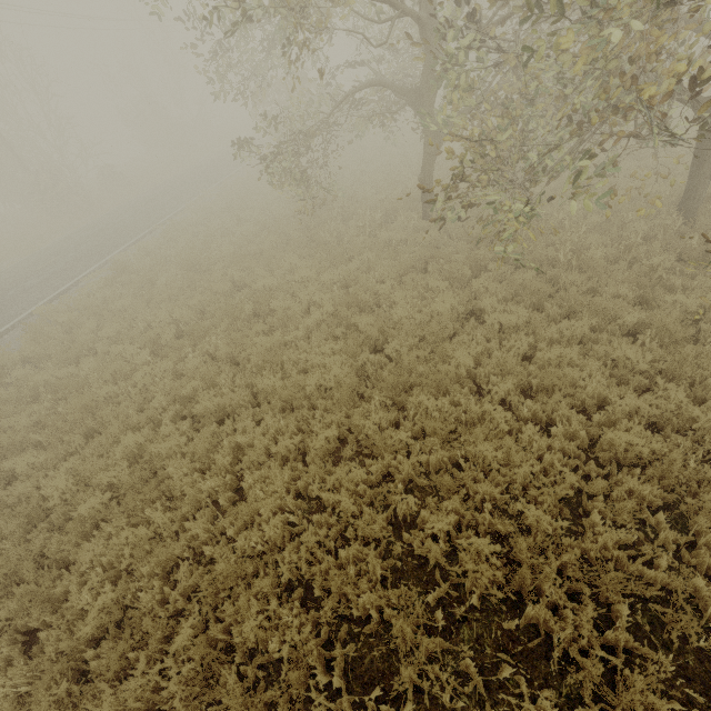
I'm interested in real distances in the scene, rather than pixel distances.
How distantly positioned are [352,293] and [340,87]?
853 cm

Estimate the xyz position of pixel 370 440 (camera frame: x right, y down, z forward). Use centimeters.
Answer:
(26, 147, 614)

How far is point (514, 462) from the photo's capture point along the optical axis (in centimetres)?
516

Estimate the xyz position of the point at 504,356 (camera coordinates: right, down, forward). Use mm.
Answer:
(2803, 10, 6668)

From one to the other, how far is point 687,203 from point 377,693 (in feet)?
38.8

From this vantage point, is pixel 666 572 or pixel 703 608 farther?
pixel 666 572

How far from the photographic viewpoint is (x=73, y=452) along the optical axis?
24.2 feet

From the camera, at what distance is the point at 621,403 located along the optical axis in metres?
5.36

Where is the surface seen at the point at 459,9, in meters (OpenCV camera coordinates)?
(1.70, -5.66, 5.81)

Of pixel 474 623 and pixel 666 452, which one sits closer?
pixel 474 623

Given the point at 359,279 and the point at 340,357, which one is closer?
the point at 340,357

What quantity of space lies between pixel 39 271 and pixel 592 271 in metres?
21.8

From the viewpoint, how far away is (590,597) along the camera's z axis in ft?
13.4

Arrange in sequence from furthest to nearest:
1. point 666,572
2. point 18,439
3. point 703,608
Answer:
point 18,439 > point 666,572 > point 703,608

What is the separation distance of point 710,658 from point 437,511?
292cm

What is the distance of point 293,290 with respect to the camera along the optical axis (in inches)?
421

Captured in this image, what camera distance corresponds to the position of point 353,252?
11.1 m

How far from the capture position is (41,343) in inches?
413

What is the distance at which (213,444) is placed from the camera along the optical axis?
22.0 ft

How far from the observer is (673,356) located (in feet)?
19.3

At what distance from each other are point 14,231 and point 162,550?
30185 millimetres

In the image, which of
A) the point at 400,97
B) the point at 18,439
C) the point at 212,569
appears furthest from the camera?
the point at 400,97
